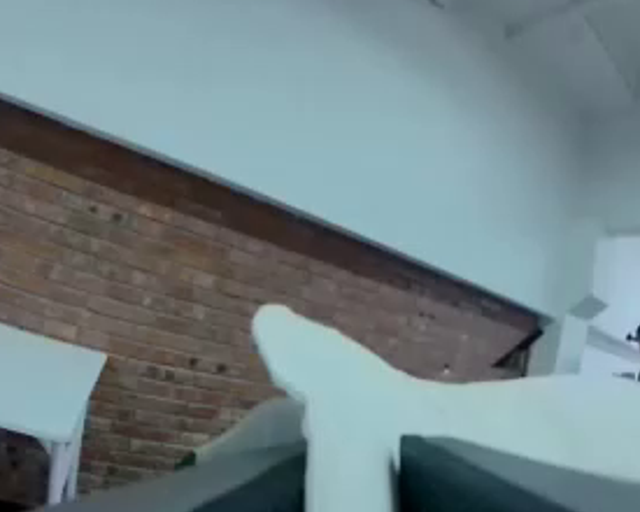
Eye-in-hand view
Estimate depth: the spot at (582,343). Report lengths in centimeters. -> 214.3
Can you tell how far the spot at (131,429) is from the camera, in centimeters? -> 112.6
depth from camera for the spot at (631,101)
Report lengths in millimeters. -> 1918
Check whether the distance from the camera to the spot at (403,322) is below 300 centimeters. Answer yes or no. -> yes
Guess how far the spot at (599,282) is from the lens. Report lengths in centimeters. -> 194.6
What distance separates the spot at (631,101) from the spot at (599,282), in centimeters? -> 144.4
